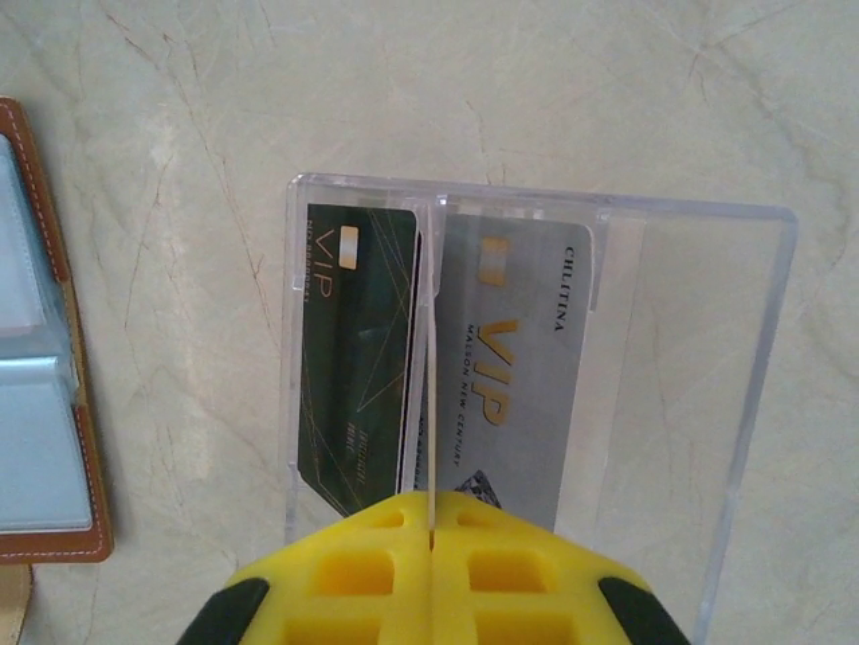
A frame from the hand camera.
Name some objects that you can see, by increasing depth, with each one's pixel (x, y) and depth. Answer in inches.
- silver VIP card: [513, 301], 4.4 in
- dark green VIP card: [361, 264], 5.3 in
- clear plastic case: [685, 297], 6.3 in
- brown leather card holder: [31, 542], 7.5 in

